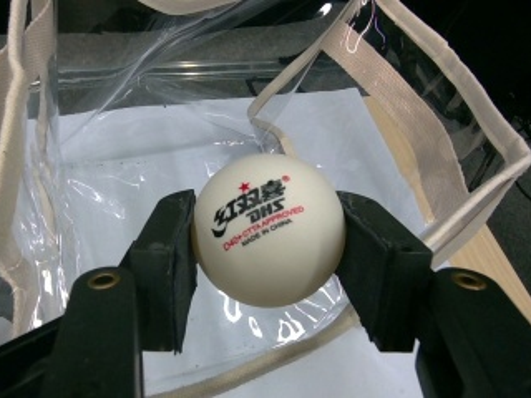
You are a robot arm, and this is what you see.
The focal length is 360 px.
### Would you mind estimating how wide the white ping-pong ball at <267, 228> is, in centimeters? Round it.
I'd estimate 4 centimeters.

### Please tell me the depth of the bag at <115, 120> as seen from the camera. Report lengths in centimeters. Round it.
Estimated at 37 centimeters.

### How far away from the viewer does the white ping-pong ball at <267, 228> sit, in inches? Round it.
Estimated at 3 inches.

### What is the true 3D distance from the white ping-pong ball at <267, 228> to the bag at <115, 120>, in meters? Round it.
They're about 0.32 meters apart.

